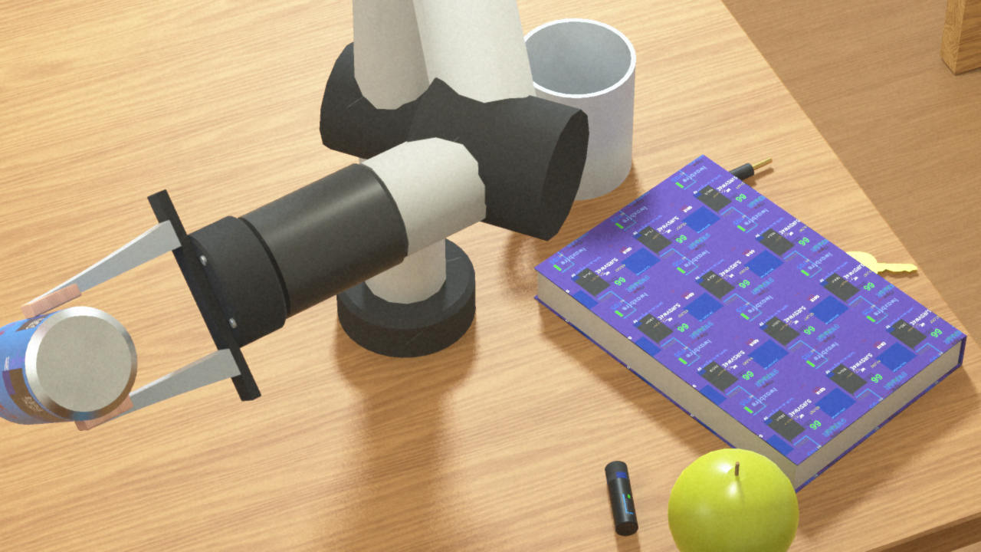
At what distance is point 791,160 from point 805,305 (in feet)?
0.562

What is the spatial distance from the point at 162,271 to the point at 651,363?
0.342m

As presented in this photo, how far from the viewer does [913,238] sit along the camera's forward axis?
3.255 metres

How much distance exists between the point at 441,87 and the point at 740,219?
488 mm

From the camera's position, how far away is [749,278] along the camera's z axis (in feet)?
6.062

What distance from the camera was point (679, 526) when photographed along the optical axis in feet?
5.506

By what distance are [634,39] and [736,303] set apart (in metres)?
0.304

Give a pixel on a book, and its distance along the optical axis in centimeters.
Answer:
[749, 320], 182.1 centimeters

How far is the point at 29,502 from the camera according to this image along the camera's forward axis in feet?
5.755

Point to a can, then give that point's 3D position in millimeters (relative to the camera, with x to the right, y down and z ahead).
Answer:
[65, 366], at (-197, 42, 1301)

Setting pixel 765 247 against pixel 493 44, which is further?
pixel 765 247

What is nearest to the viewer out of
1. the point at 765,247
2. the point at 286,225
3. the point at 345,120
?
the point at 286,225

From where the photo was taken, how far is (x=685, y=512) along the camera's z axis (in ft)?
5.488

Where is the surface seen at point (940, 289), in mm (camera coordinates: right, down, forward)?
(512, 15, 3196)

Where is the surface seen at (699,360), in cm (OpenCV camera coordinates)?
(13.4, 5.4, 179.6)

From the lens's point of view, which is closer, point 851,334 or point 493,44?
point 493,44

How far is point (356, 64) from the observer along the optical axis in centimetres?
170.4

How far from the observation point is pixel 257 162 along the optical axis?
1971 millimetres

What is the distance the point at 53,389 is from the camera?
4.259ft
